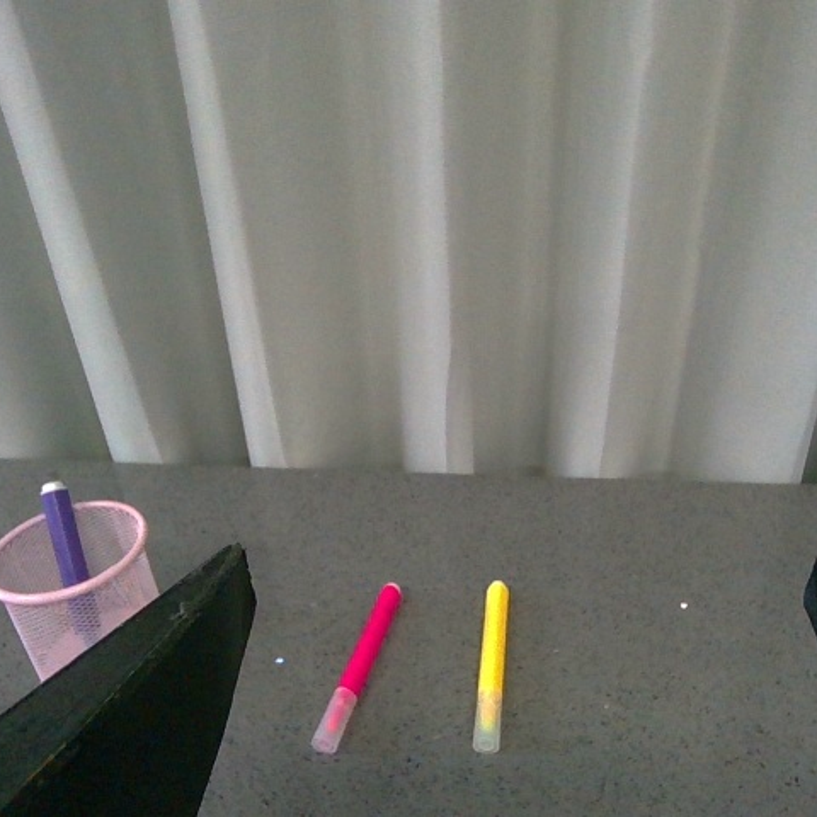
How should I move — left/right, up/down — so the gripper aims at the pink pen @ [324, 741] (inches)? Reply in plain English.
You point straight at the pink pen @ [324, 741] after moving 3.6 inches to the left and 11.5 inches down.
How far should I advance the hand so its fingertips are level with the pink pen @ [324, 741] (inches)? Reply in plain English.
The pink pen @ [324, 741] lies ahead of the gripper tips, along the gripper axis, by 6.7 inches.
